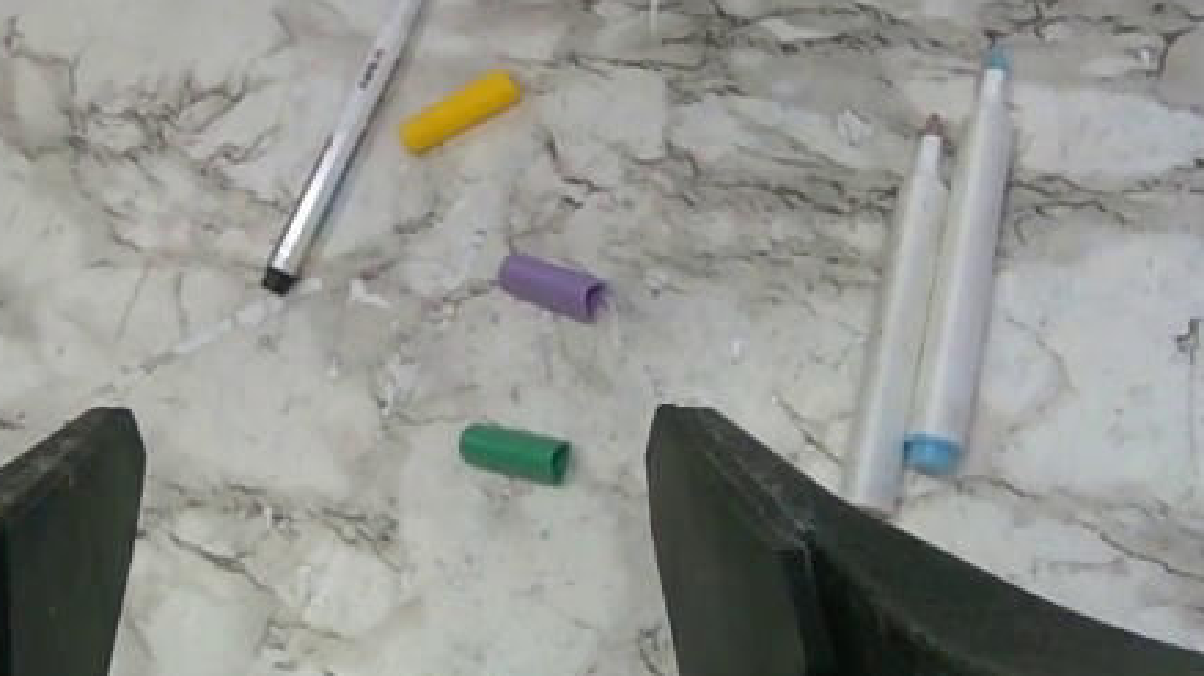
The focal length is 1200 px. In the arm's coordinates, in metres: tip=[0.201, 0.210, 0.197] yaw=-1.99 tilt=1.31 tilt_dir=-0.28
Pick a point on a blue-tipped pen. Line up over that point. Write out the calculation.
Blue-tipped pen: pixel (960, 254)
Going straight down, the gripper lands at: (760, 607)
Error right in the picture: about 0.062 m
Error up in the picture: about 0.080 m
Picture right, in the arm's axes = (cos(yaw), sin(yaw)) = (cos(-1.99), sin(-1.99)) = (-0.407, -0.913)
Picture up, in the arm's axes = (-sin(yaw), cos(yaw)) = (0.913, -0.407)
Move = error right * picture right + error up * picture up = 0.062 * (-0.407, -0.913) + 0.080 * (0.913, -0.407) = (0.048, -0.089) m
Goal = tip + move = (0.201, 0.210) + (0.048, -0.089) = (0.249, 0.121) m
Length of the move = sqrt(0.048^2 + (-0.089)^2) = 0.101 m
Already lined up (within 0.02 m)? 0.101 >= 0.02, so no
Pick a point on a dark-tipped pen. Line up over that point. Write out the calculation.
Dark-tipped pen: pixel (350, 125)
Going straight down, the gripper lands at: (760, 607)
Error right in the picture: about -0.117 m
Error up in the picture: about 0.164 m
Picture right, in the arm's axes = (cos(yaw), sin(yaw)) = (cos(-1.99), sin(-1.99)) = (-0.407, -0.913)
Picture up, in the arm's axes = (-sin(yaw), cos(yaw)) = (0.913, -0.407)
Move = error right * picture right + error up * picture up = -0.117 * (-0.407, -0.913) + 0.164 * (0.913, -0.407) = (0.197, 0.040) m
Goal = tip + move = (0.201, 0.210) + (0.197, 0.040) = (0.398, 0.250) m
Length of the move = sqrt(0.197^2 + 0.040^2) = 0.201 m
Already lined up (within 0.02 m)? 0.201 >= 0.02, so no
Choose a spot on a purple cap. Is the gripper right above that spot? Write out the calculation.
Purple cap: pixel (556, 289)
Going straight down, the gripper lands at: (760, 607)
Error right in the picture: about -0.046 m
Error up in the picture: about 0.091 m
Picture right, in the arm's axes = (cos(yaw), sin(yaw)) = (cos(-1.99), sin(-1.99)) = (-0.407, -0.913)
Picture up, in the arm's axes = (-sin(yaw), cos(yaw)) = (0.913, -0.407)
Move = error right * picture right + error up * picture up = -0.046 * (-0.407, -0.913) + 0.091 * (0.913, -0.407) = (0.102, 0.005) m
Goal = tip + move = (0.201, 0.210) + (0.102, 0.005) = (0.303, 0.215) m
Length of the move = sqrt(0.102^2 + 0.005^2) = 0.102 m
Lined up (within 0.02 m)? 0.102 >= 0.02, so no
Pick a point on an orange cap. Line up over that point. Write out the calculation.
Orange cap: pixel (463, 114)
Going straight down, the gripper lands at: (760, 607)
Error right in the picture: about -0.074 m
Error up in the picture: about 0.157 m
Picture right, in the arm's axes = (cos(yaw), sin(yaw)) = (cos(-1.99), sin(-1.99)) = (-0.407, -0.913)
Picture up, in the arm's axes = (-sin(yaw), cos(yaw)) = (0.913, -0.407)
Move = error right * picture right + error up * picture up = -0.074 * (-0.407, -0.913) + 0.157 * (0.913, -0.407) = (0.173, 0.004) m
Goal = tip + move = (0.201, 0.210) + (0.173, 0.004) = (0.374, 0.214) m
Length of the move = sqrt(0.173^2 + 0.004^2) = 0.173 m
Already lined up (within 0.02 m)? 0.173 >= 0.02, so no
